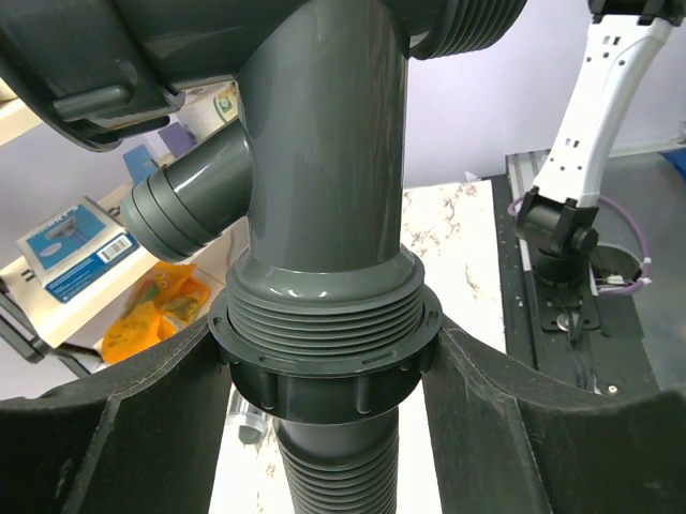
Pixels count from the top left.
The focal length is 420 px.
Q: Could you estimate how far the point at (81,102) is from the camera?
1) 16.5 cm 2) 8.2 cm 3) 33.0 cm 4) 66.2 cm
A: 2)
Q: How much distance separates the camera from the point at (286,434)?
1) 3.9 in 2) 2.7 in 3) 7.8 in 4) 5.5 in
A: 4)
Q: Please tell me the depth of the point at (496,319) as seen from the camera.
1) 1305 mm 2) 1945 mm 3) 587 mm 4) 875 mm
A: 3)
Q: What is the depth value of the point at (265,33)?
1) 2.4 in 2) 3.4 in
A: 2)
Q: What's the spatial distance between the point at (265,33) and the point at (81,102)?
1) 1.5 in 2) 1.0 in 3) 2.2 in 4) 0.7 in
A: 1)
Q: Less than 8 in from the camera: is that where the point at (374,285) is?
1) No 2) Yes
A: 2)
